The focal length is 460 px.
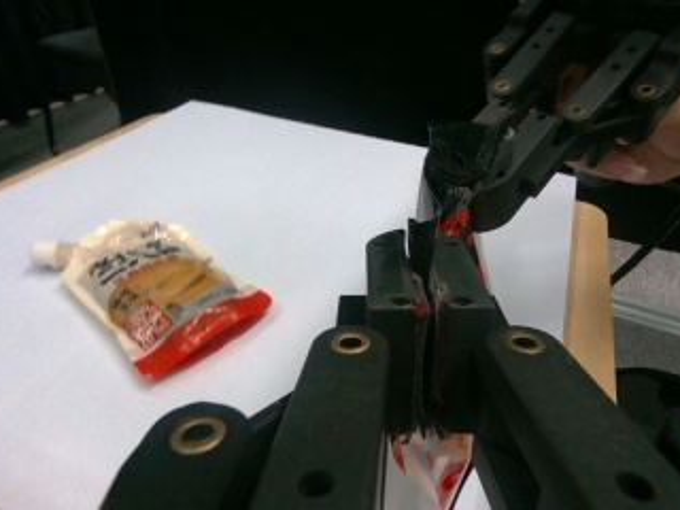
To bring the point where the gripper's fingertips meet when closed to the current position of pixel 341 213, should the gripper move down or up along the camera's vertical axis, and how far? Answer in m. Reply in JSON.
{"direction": "up", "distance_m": 0.046}

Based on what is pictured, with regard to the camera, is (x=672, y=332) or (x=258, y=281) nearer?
(x=258, y=281)

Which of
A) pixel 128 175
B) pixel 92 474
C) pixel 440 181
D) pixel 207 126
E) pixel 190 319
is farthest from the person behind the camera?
pixel 207 126

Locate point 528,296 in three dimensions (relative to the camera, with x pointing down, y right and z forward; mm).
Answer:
(31, 141, 337)

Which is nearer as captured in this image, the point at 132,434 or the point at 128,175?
the point at 132,434

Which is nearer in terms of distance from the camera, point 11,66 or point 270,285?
point 270,285

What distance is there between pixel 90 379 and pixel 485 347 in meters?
0.271

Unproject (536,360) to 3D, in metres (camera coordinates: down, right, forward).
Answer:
(0.016, 0.029, 0.066)

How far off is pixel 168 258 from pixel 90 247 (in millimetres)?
66

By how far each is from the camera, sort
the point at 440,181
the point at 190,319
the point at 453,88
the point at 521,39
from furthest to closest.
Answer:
the point at 453,88 → the point at 190,319 → the point at 521,39 → the point at 440,181

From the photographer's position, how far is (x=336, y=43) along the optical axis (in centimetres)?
113.4

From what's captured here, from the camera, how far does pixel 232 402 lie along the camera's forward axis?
264 mm

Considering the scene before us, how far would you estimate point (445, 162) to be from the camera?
12.4 centimetres

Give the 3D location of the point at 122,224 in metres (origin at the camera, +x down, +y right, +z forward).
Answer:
(-0.024, -0.172, 0.375)

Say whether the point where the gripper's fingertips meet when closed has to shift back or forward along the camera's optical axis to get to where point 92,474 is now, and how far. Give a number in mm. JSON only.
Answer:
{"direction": "forward", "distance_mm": 117}

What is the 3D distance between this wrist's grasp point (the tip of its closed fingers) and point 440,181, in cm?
3.0

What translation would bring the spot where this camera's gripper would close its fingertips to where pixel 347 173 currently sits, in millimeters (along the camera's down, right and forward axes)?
(-94, -8, 374)

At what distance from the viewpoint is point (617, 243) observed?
1.263 meters

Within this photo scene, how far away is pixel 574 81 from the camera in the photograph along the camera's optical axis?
0.613 feet

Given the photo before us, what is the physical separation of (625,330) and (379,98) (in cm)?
89.5

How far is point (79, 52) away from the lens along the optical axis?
1541 millimetres

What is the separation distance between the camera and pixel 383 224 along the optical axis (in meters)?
0.410

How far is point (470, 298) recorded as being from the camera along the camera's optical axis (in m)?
0.079

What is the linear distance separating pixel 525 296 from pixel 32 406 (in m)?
0.320

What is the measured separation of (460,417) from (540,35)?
16.1 cm

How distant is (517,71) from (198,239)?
28.9 cm

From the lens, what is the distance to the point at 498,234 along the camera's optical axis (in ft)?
1.313
